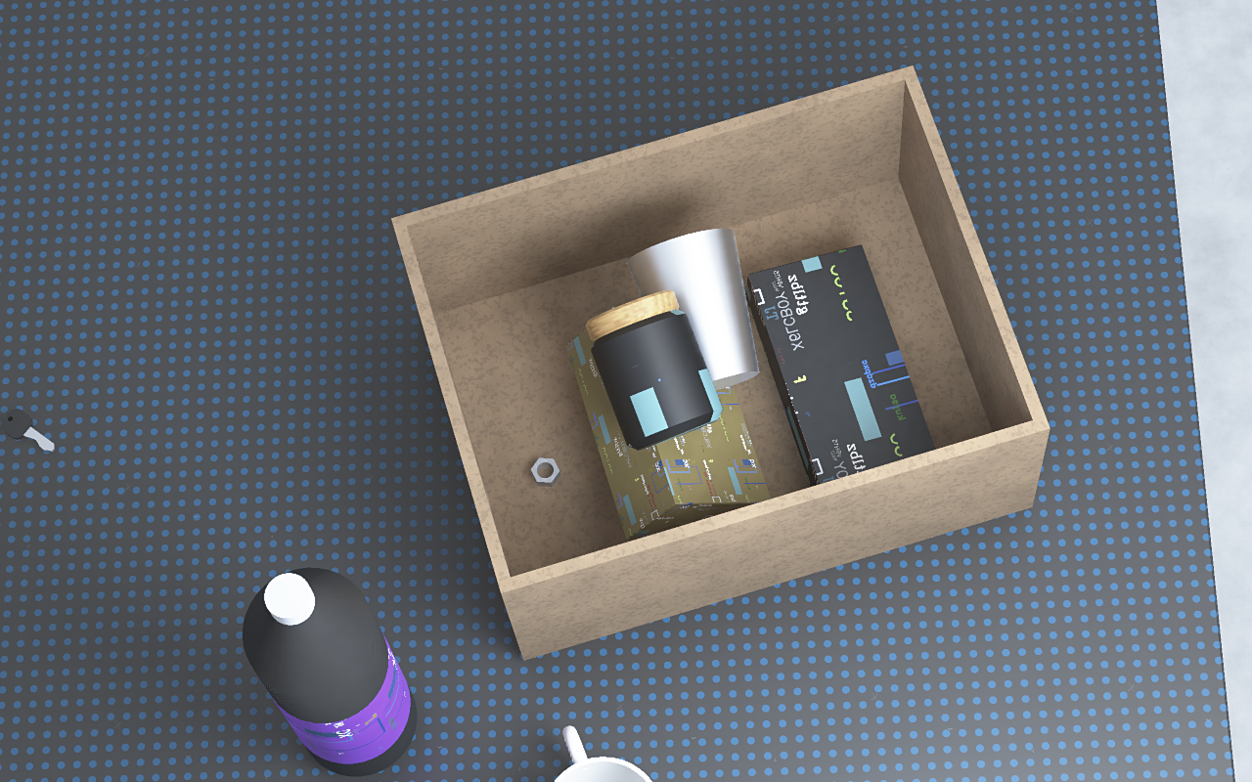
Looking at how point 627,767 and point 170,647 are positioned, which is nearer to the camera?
point 627,767

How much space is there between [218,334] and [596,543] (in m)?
0.348

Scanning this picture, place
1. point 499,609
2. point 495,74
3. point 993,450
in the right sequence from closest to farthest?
point 993,450 < point 499,609 < point 495,74

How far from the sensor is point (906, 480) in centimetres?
200.8

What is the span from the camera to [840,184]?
88.01 inches

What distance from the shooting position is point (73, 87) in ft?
7.652

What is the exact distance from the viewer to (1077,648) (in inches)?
83.13

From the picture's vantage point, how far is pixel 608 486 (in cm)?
217.6

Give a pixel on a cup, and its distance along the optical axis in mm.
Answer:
[705,297], 2073 mm

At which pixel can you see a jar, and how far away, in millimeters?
(652, 369), 2007 millimeters

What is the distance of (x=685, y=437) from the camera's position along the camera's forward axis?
209.3 cm

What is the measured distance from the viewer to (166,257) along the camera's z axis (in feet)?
7.453

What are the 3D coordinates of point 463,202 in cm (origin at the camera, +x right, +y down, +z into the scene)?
(-11.9, -13.8, 208.5)

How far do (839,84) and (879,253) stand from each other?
15.3 centimetres

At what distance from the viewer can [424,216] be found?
2.083 m

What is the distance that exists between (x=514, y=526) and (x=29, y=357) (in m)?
0.414

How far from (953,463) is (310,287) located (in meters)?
0.556

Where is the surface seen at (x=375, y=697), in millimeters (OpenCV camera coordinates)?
(-173, 211, 1968)

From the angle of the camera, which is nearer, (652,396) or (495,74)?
(652,396)
